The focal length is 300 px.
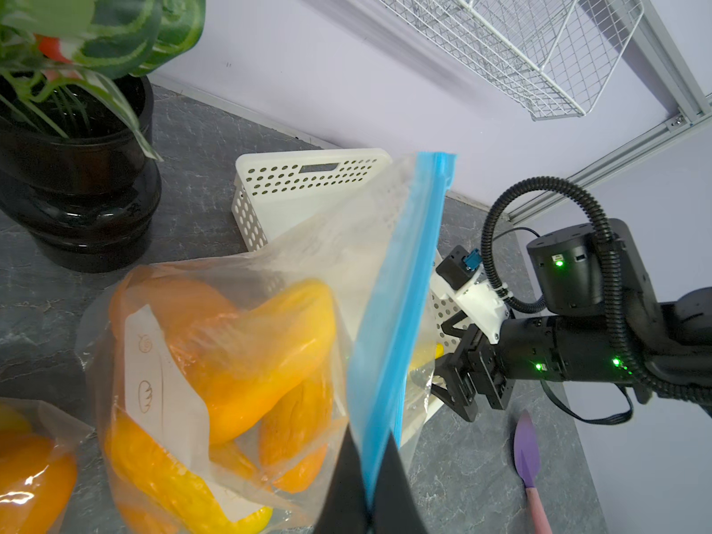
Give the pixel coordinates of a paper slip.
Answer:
(151, 370)

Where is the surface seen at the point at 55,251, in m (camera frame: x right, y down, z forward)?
(-0.258, -0.013, 0.261)

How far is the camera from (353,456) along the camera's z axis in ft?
0.249

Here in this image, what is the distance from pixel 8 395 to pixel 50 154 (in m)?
0.200

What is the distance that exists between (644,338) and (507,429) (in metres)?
0.409

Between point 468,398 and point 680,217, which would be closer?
point 468,398

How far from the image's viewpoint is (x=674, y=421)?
549 mm

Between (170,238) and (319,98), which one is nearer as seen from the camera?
(170,238)

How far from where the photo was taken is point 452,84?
497 millimetres

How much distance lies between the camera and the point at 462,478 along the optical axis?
0.440 metres

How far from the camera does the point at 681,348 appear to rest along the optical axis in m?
0.184

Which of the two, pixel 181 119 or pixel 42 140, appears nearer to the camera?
pixel 42 140

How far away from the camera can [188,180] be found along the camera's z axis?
384mm

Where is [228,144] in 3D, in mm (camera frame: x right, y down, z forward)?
(-185, -166, 434)

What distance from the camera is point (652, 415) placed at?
1.875 feet

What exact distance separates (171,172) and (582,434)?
2.928ft

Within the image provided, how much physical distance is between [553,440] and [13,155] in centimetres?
81.1

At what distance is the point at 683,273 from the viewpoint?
0.585 m
